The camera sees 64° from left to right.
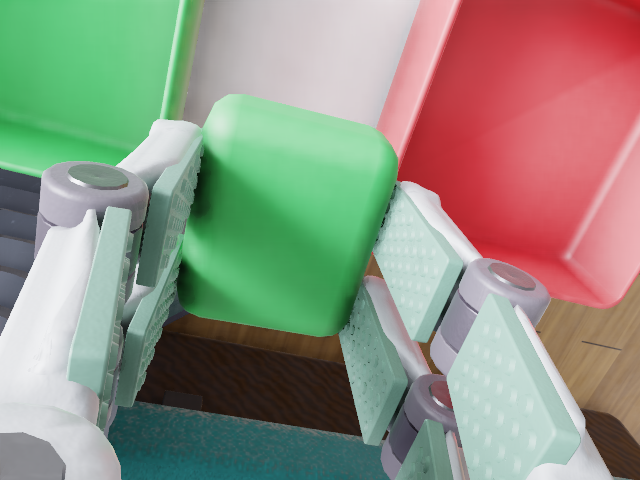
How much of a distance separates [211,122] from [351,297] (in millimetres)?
59

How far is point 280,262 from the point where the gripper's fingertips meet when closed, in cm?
0.4

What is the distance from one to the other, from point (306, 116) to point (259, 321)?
0.056 metres

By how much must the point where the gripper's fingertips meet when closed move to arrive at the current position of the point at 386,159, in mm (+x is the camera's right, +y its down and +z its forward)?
(26, -27, -4)

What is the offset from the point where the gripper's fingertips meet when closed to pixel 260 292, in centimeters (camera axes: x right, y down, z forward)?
(-0.6, 0.7, 0.7)

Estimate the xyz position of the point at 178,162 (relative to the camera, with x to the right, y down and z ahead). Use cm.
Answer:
(-2.8, -1.5, 10.1)

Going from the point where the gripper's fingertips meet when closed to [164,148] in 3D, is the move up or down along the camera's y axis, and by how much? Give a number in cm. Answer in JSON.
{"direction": "up", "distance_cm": 2.6}

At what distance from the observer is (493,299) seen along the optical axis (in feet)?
0.289

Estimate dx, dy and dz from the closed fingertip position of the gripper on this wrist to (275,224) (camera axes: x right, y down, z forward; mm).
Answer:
(-1, -11, -1)

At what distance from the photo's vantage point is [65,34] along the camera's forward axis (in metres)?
0.198

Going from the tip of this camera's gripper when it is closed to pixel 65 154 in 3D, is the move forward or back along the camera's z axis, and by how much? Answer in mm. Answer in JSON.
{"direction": "forward", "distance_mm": 68}

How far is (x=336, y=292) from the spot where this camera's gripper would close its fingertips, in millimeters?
18

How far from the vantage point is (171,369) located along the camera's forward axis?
1.173 metres

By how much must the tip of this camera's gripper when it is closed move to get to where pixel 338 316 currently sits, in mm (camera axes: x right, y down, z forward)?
(15, 14, 13)

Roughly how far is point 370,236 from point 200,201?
0.044 metres

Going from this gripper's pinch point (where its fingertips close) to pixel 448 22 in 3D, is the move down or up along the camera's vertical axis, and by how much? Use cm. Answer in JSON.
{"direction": "up", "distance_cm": 7.8}

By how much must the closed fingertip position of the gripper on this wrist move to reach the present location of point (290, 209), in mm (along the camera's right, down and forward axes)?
(3, -15, -3)

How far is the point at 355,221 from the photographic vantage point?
0.423 feet

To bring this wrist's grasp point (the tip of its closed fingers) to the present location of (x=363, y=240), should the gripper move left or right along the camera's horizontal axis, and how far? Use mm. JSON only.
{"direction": "right", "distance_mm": 21}

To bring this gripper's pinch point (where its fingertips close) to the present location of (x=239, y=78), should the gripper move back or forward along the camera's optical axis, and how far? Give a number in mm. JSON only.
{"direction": "forward", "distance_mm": 85}
